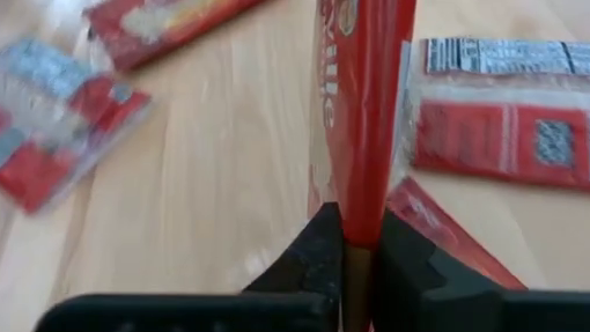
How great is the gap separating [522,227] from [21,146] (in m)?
0.298

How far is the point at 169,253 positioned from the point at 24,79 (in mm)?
193

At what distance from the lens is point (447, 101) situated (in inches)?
8.38

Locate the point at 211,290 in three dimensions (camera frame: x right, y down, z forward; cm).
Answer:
(-4.0, 6.0, 18.4)

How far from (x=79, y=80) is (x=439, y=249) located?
280mm

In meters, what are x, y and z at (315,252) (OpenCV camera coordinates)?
(0.004, 0.017, 0.073)

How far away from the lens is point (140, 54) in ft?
0.912

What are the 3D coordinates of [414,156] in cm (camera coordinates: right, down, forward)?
(6.6, -0.5, 20.4)

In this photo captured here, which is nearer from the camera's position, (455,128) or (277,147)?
(455,128)

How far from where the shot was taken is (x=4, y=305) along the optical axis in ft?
0.653

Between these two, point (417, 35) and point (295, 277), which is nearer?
point (295, 277)

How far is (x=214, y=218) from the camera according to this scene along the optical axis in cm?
20.6

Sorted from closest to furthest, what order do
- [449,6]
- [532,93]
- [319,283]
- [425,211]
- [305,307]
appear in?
[305,307]
[319,283]
[425,211]
[532,93]
[449,6]

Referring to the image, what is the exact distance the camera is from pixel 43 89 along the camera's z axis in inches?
10.69

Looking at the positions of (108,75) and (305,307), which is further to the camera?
(108,75)

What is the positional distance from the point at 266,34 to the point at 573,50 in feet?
0.673

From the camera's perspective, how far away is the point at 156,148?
24.0 cm

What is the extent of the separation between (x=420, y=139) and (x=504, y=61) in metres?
0.079

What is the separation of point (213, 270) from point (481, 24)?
237mm

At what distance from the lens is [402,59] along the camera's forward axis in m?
0.075

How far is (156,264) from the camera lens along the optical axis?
0.646 feet

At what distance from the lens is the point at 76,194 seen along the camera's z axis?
0.758 feet

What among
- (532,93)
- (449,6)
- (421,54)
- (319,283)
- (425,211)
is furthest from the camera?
(449,6)
